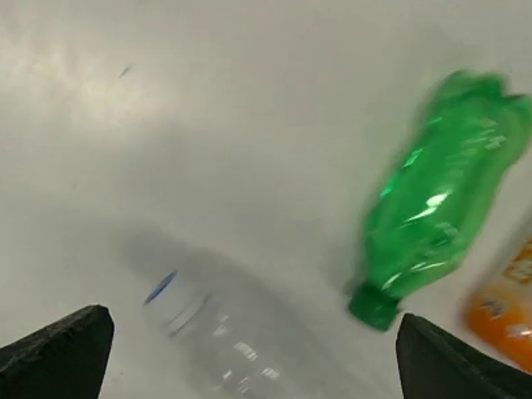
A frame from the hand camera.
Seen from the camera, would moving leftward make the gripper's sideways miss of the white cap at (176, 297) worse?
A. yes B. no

B

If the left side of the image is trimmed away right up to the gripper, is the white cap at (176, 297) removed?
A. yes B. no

A

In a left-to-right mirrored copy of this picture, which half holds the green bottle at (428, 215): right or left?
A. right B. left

B

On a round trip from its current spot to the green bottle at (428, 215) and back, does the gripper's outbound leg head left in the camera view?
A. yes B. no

B

